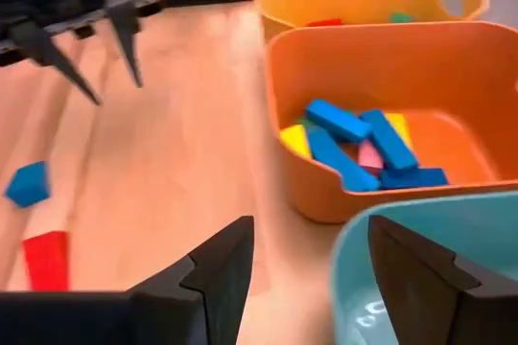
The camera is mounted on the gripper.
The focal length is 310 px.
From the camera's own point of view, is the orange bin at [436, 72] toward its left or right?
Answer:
right
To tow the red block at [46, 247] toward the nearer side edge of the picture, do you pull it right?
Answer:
no
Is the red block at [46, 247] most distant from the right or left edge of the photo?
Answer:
right
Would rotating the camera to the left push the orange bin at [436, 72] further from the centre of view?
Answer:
yes
